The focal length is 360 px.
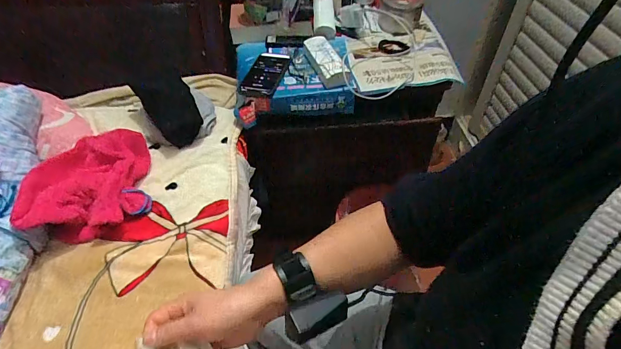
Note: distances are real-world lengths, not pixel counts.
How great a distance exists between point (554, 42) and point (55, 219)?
4.362 feet

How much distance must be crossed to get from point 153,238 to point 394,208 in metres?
0.440

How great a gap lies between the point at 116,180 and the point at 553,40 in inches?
48.40

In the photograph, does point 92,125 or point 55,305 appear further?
point 92,125

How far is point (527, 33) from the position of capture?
1.021 metres

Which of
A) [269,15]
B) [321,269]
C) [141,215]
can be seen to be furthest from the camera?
[269,15]

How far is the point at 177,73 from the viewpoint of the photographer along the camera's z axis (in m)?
0.805

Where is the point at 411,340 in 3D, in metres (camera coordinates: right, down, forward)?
(0.112, 0.184, 0.394)

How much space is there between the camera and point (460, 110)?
1.275 metres

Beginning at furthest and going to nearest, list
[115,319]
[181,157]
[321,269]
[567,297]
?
1. [181,157]
2. [115,319]
3. [321,269]
4. [567,297]

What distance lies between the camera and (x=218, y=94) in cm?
84.9

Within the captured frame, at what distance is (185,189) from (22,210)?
24.8cm

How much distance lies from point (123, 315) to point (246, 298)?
272mm

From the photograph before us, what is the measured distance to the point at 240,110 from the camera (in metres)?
0.760

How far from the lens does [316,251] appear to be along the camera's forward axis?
1.334ft

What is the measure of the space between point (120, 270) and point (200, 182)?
0.205 metres

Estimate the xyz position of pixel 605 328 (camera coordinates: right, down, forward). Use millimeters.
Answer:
(153, 80, 184)

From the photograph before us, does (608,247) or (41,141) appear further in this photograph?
(41,141)

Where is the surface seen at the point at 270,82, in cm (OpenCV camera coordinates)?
(-8.7, -20.0, 77.1)

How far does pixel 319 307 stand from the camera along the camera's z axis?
1.222 feet

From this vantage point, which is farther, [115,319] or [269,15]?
[269,15]

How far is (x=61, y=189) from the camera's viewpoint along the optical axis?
23.74 inches

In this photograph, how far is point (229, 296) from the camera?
0.378m
